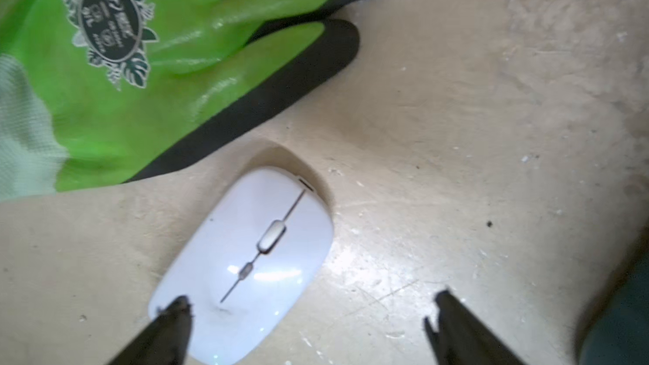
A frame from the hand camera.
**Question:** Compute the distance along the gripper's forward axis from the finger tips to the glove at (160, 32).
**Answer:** ~62 mm

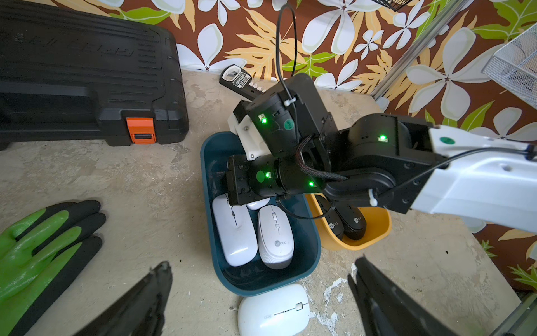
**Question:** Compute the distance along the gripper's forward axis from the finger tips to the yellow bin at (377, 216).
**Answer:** ~243 mm

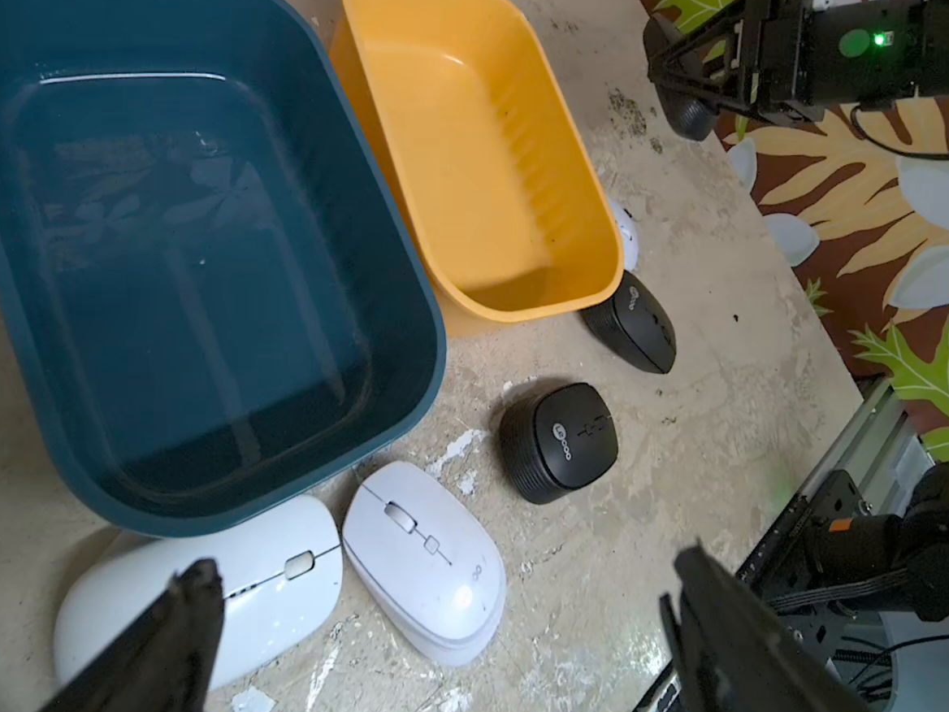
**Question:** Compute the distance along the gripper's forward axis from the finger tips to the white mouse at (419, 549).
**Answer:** ~118 mm

